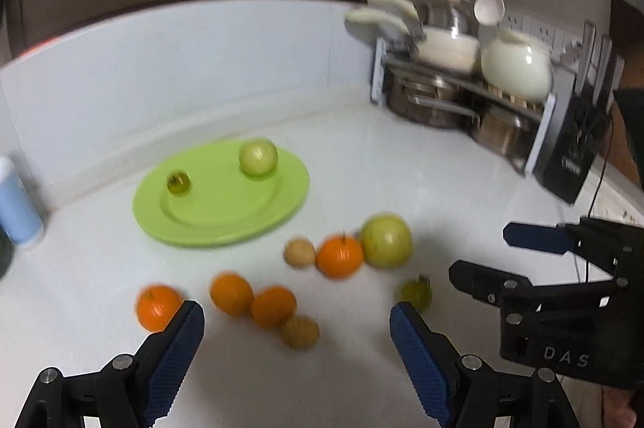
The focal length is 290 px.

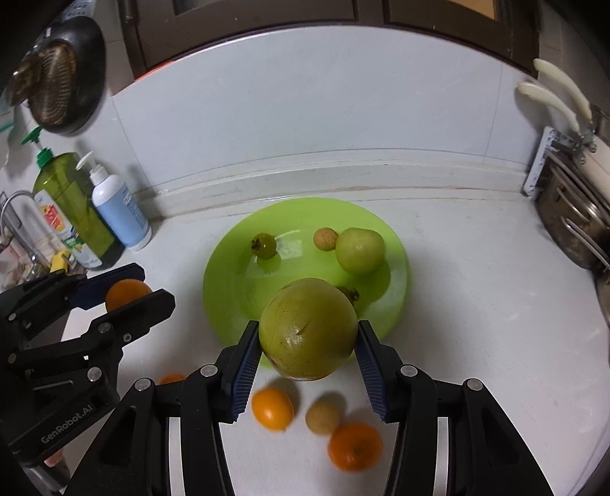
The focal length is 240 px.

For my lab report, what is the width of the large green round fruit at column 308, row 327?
4.7 cm.
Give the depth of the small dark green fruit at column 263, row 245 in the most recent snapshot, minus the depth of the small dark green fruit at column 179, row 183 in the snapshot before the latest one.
-7.8 cm.
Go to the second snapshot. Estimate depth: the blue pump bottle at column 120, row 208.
26.1 cm.
